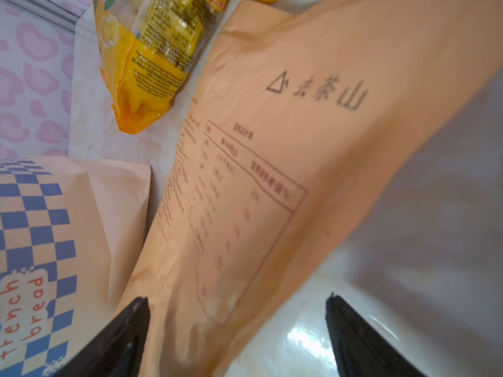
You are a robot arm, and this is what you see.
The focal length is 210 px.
Prompt: Where does the mango packet at pixel (x=154, y=32) sit laterally compared with the fingertips? Use cm.
Response: 5.6 to the left

Prompt: How far is the fingertip position from the paper bag at pixel (x=40, y=222)? Use cm. Number only.
Response: 14.4

Prompt: In the gripper's own coordinates, how far up or down is the mango packet at pixel (x=154, y=32) from its approach axis? Use cm.
Response: 11.3 up

